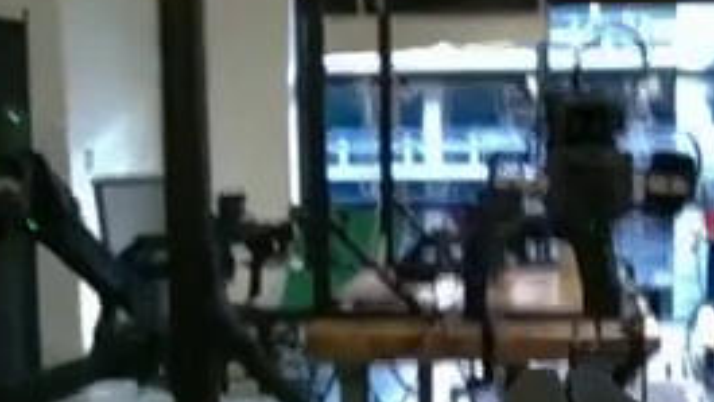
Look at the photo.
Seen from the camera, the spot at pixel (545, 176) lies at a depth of 0.75 metres.
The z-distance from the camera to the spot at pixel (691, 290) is 4.46 metres.
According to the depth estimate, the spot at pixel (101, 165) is 4.15 metres from the camera.
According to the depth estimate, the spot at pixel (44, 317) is 4.16 metres from the camera.
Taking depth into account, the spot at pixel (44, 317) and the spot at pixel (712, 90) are 3.60 metres apart.
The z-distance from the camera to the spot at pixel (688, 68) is 4.78 metres.
